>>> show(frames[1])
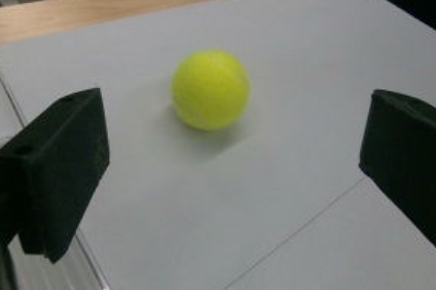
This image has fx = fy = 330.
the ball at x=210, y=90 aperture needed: 6.1 centimeters.
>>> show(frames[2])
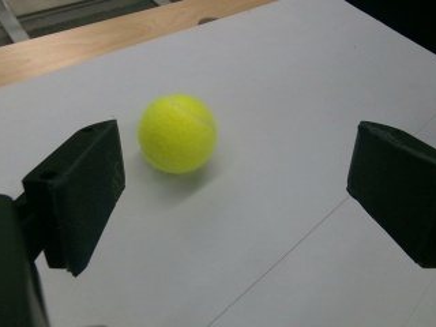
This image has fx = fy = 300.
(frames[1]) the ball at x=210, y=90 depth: 24.9 centimeters.
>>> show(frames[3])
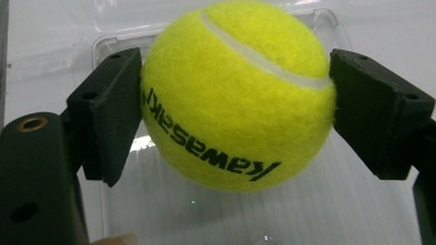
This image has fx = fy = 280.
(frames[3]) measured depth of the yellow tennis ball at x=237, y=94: 8.1 centimeters.
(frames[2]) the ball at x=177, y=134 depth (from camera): 22.2 centimeters.
